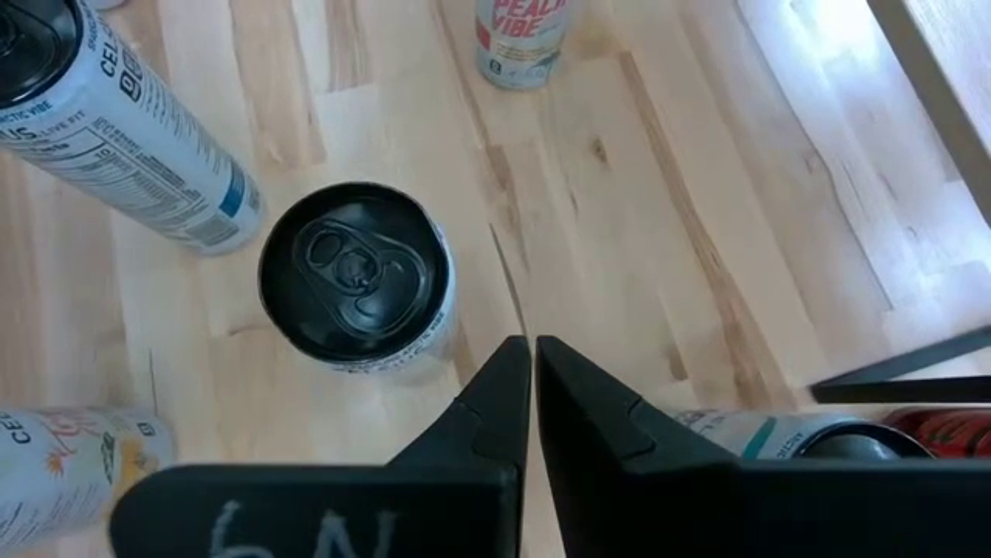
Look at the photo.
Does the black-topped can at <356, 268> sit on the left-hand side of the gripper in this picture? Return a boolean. true
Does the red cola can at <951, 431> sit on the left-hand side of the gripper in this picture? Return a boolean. false
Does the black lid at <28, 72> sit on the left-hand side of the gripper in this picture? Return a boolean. true
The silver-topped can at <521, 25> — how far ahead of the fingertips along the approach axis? 213 mm
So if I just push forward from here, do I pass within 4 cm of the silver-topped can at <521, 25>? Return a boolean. false
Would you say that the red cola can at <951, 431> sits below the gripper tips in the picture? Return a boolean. true
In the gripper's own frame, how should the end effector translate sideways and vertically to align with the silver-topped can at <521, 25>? 5 mm to the right; 87 mm up
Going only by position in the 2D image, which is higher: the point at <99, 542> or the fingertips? the fingertips
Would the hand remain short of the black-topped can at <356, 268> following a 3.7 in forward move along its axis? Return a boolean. false
